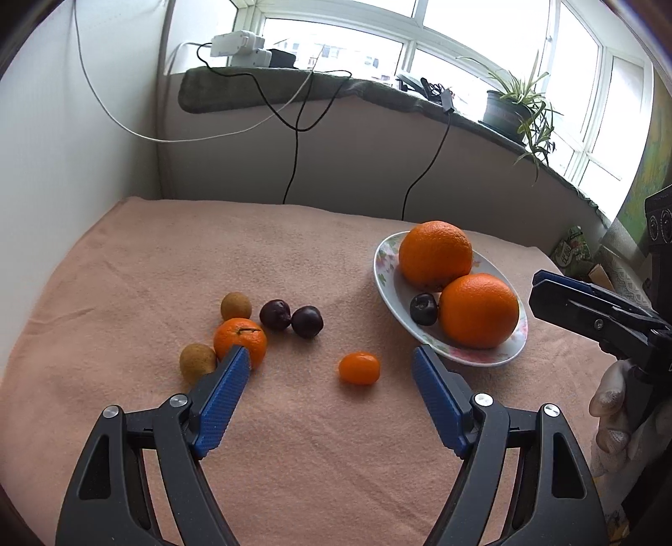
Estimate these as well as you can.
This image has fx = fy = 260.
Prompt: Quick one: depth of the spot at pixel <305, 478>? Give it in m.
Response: The spot at pixel <305, 478> sits about 0.115 m away.

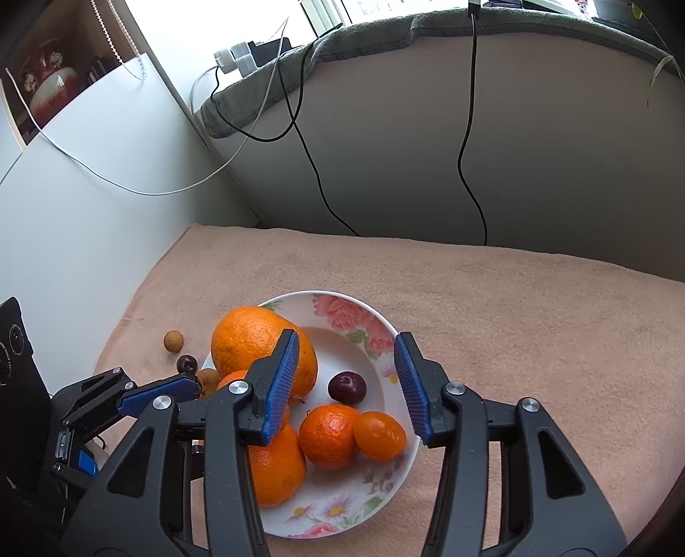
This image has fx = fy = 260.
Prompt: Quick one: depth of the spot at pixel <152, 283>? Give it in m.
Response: The spot at pixel <152, 283> sits about 0.398 m away.

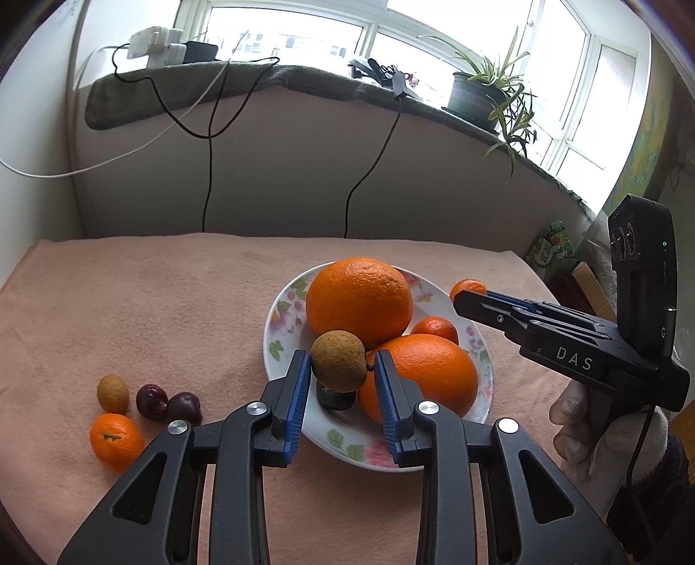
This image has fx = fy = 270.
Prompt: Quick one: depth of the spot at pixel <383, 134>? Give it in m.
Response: The spot at pixel <383, 134> sits about 0.369 m away.

